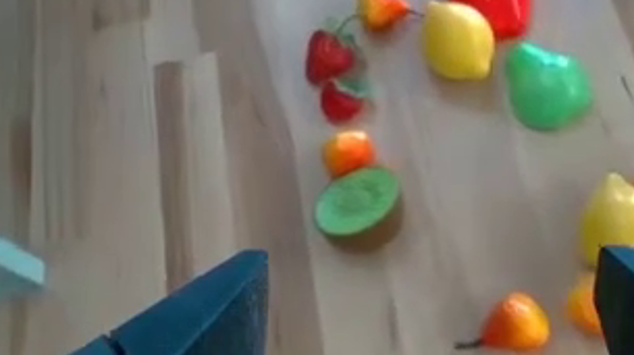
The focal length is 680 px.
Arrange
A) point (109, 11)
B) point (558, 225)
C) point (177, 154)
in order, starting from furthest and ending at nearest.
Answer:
1. point (109, 11)
2. point (177, 154)
3. point (558, 225)

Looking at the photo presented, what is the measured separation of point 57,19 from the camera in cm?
50.6

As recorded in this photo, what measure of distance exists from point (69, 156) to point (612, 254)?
0.418 m

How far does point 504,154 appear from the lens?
39.8 cm

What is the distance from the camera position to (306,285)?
15.58 inches

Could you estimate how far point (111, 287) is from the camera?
16.55 inches

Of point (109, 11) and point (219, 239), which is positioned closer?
point (219, 239)

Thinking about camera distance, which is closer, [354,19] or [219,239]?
[219,239]

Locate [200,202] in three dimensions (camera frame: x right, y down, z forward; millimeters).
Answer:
(-71, 15, 429)

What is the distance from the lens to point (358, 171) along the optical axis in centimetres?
38.9

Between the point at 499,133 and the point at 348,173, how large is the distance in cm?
9.7

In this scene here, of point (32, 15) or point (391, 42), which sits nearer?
point (391, 42)

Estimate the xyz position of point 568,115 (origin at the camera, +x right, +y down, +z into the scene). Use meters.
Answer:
(0.151, -0.037, 0.391)

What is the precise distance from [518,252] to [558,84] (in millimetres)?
103

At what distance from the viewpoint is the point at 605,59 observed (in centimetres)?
40.6

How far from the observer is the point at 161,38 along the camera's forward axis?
481 mm

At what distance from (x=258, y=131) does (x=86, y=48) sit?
15.0cm

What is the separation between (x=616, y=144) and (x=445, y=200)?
107 mm

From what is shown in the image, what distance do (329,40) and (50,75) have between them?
0.206 meters

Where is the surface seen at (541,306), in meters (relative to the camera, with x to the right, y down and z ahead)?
(0.124, 0.071, 0.363)

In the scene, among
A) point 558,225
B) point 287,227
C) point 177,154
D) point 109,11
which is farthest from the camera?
point 109,11

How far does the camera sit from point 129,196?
1.446 ft

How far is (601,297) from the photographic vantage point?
0.102 meters
